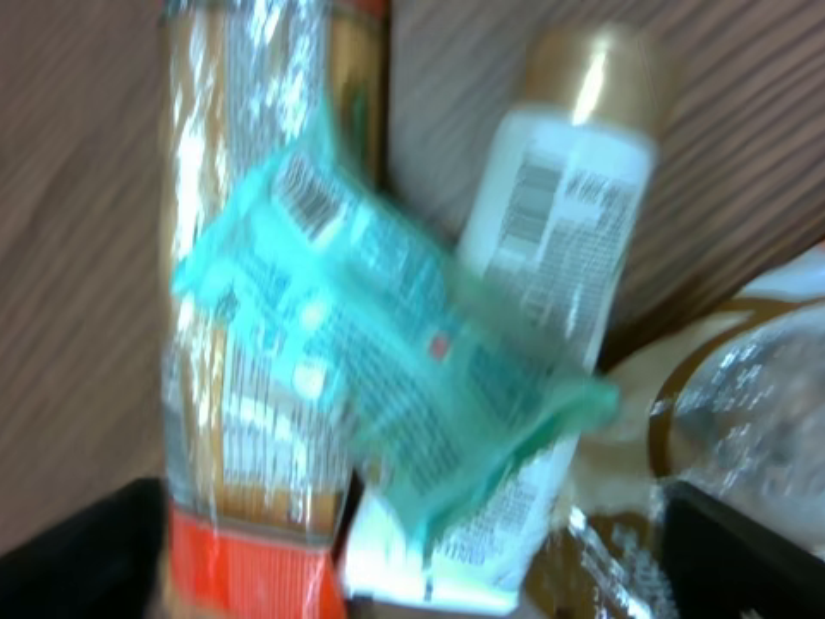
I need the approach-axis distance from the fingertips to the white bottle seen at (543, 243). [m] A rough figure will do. Roughly 0.08 meters.
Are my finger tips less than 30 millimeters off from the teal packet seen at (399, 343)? Nope
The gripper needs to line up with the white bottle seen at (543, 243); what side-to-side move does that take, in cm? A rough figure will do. About 4 centimeters to the right, I think.
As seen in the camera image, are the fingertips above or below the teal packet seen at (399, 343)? In the camera image, the fingertips are below the teal packet seen at (399, 343).
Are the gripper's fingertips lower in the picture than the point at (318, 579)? Nope.
